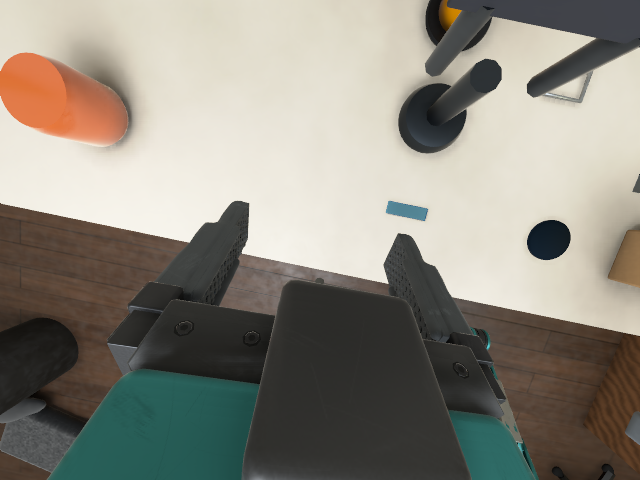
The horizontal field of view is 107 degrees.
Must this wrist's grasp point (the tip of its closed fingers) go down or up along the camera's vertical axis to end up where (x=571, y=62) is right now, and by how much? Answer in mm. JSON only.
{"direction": "up", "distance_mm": 151}

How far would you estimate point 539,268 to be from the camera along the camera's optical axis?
424 mm

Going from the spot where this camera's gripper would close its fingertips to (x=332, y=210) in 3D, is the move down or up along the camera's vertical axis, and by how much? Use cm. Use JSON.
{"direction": "up", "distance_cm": 4.9}

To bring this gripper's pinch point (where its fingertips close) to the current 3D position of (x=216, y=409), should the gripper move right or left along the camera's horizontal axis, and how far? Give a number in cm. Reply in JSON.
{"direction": "left", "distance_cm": 2.2}

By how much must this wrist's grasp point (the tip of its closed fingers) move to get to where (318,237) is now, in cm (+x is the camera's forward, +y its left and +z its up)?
(27.0, 0.4, 0.2)

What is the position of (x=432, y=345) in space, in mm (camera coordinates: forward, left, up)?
(75, -35, -33)

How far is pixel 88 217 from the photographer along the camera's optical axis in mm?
437

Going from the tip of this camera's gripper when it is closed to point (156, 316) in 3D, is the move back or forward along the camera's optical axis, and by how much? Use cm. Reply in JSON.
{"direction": "back", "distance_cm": 8.3}

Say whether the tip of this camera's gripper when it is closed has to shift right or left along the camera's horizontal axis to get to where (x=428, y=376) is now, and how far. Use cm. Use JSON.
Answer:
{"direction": "right", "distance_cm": 1.9}

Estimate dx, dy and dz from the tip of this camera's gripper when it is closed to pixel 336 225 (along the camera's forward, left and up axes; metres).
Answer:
(0.266, -0.028, 0.023)

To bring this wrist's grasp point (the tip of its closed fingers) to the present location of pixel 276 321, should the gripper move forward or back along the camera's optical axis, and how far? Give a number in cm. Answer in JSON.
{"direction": "back", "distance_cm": 11.1}

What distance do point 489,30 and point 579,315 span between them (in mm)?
510

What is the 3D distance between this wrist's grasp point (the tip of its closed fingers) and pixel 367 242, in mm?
281

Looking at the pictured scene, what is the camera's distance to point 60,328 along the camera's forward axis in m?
1.257

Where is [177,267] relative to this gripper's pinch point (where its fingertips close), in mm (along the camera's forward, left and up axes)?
(-66, 56, -13)

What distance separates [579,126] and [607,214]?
0.157 m

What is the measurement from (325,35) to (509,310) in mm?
1400

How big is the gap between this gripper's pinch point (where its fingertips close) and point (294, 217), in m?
0.272

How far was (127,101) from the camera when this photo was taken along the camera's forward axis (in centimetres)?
40.3

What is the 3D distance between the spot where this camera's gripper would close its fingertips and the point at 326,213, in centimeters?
26.7
